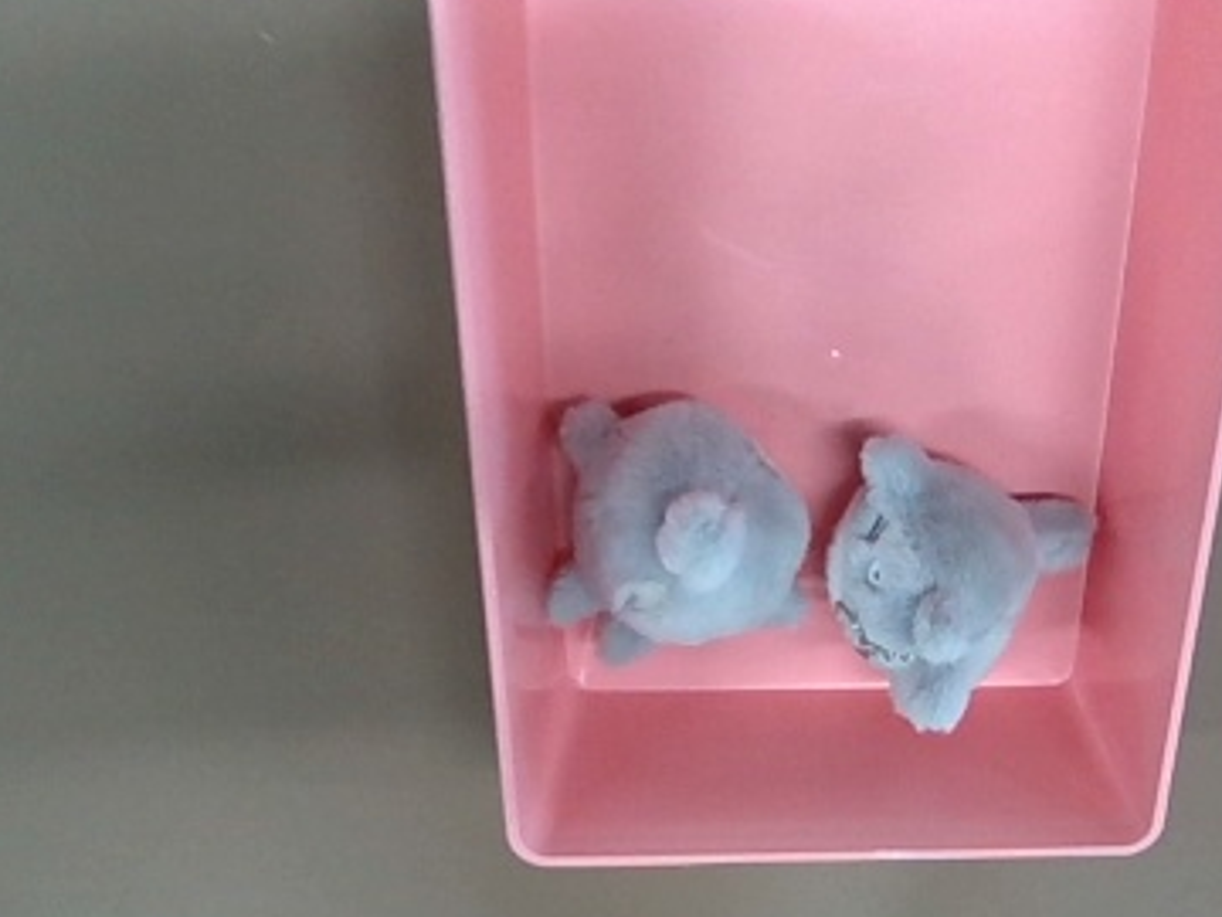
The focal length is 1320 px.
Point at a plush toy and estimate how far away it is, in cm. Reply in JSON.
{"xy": [938, 558], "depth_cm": 46.7}
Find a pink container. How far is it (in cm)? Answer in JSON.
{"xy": [833, 178], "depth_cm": 47.6}
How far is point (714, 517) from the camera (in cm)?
44.3
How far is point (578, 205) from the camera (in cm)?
47.7
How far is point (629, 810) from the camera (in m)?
0.504
